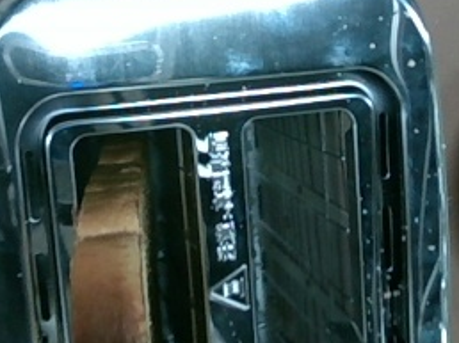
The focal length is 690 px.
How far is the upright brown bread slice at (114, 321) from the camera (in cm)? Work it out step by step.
Actual size ≈ 1.9 cm
Edges: (71, 324), (151, 320)
Size in the image = √((151 - 71)² + (324 - 320)²) = 80 px
Depth = focal length · actual size / size in the image = 690 · 1.9 / 80 = 16.4 cm
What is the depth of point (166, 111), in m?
0.20
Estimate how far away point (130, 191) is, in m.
0.21
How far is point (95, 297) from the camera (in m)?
0.17
